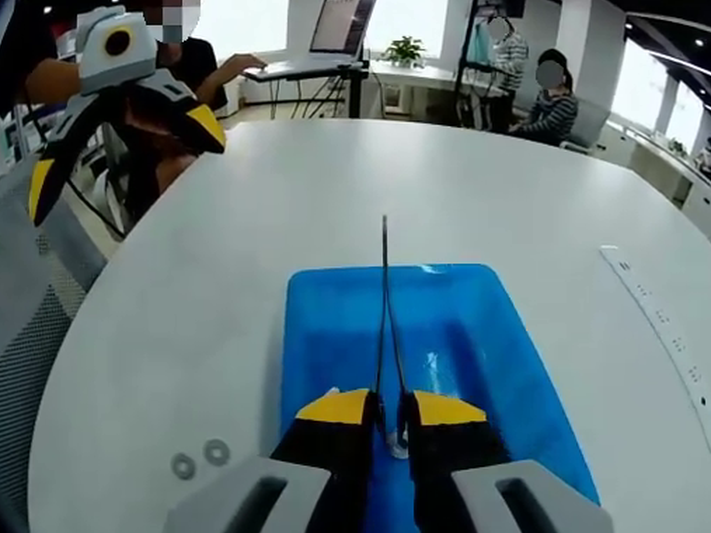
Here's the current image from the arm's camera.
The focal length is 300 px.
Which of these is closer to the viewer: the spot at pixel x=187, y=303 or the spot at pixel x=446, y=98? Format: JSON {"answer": "spot at pixel x=187, y=303"}
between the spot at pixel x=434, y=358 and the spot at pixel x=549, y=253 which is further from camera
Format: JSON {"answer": "spot at pixel x=549, y=253"}
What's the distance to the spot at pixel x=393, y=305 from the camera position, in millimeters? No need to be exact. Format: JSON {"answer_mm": 180}
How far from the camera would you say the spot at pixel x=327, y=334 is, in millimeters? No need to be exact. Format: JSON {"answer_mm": 184}
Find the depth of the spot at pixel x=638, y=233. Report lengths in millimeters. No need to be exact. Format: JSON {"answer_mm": 312}
